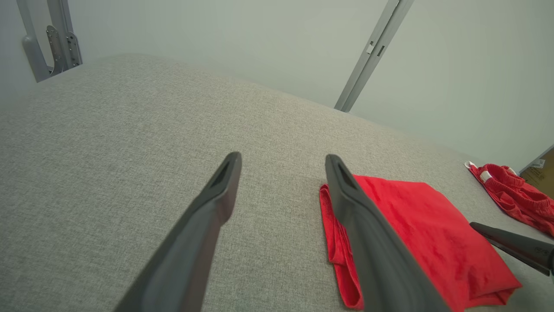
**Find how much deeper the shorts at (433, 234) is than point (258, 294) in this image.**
0.072 metres

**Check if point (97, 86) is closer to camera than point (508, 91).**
yes

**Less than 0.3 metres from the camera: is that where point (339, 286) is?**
yes

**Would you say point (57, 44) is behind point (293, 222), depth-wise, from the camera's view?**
yes

